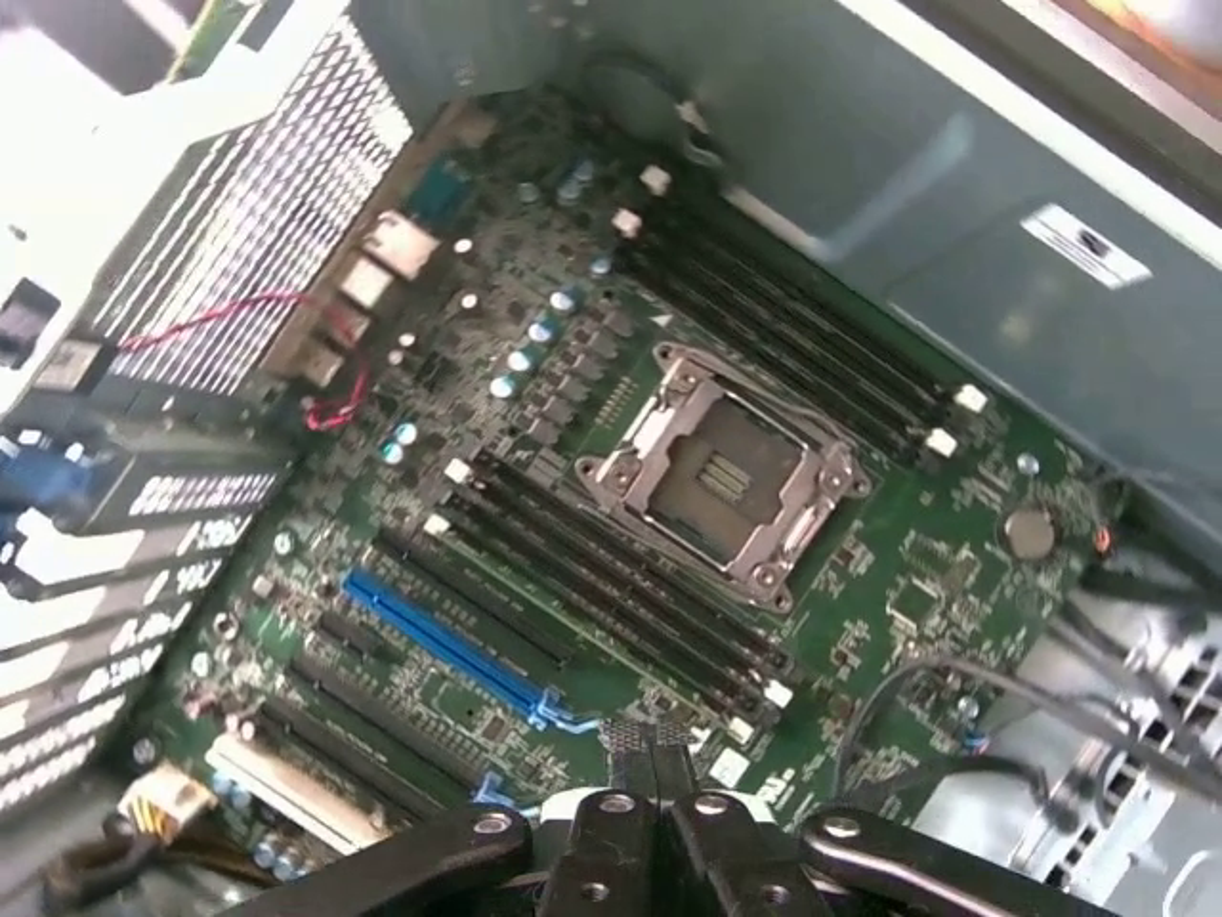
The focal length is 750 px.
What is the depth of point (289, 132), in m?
0.20
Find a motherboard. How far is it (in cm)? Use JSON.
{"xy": [646, 476], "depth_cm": 29.1}
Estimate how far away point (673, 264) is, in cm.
29.8
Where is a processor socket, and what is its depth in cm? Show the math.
Location: (707, 472)
Opposite edges: (635, 421), (817, 530)
Size in the image = √((817 - 635)² + (530 - 421)²) = 212 px
Real size ≈ 8.3 cm
Depth = focal length · real size / size in the image = 750 · 8.3 / 212 = 29.4 cm
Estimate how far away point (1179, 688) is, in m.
0.31
